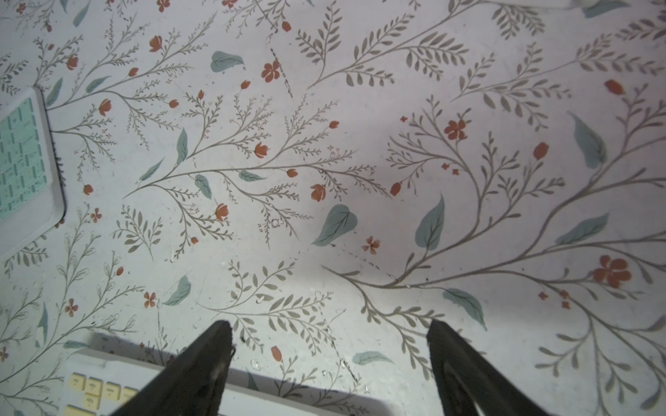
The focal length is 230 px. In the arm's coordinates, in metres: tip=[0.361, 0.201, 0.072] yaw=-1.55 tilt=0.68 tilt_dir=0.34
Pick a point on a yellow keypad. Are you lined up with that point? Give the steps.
Yellow keypad: pixel (77, 380)
Spot straight below the gripper: (354, 304)
Offset right in the image ~ -0.209 m
Offset up in the image ~ -0.061 m
Image right, in the arm's axes = (cos(yaw), sin(yaw)) = (cos(-1.55), sin(-1.55)) = (0.021, -1.000)
Image up, in the arm's axes = (-sin(yaw), cos(yaw)) = (1.000, 0.021)
Move = offset right * image right + offset up * image up = -0.209 * (0.021, -1.000) + (-0.061) * (1.000, 0.021) = (-0.065, 0.208) m
Goal = tip + move = (0.361, 0.201) + (-0.065, 0.208) = (0.296, 0.409) m
Length of the move = sqrt((-0.065)**2 + 0.208**2) = 0.218 m
Lined up (within 0.02 m)? 0.218 >= 0.02, so no
